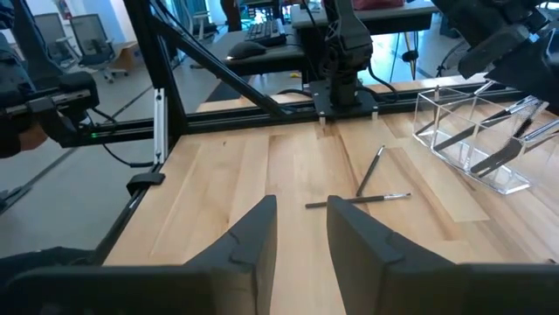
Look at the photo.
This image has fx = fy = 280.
| lens-to-pixel (404, 286) distance | 5.4 cm. |
| viewer distance to pixel (417, 171) | 42.2 cm. |
| range offset pixel (76, 170) behind pixel (199, 53) | 169.8 cm. |
| camera depth of pixel (461, 293) | 4.0 cm. |
| pixel (52, 24) camera distance | 362.1 cm. |
| pixel (210, 232) camera distance | 36.9 cm. |
| d(pixel (52, 24), pixel (199, 53)) | 439.9 cm. |
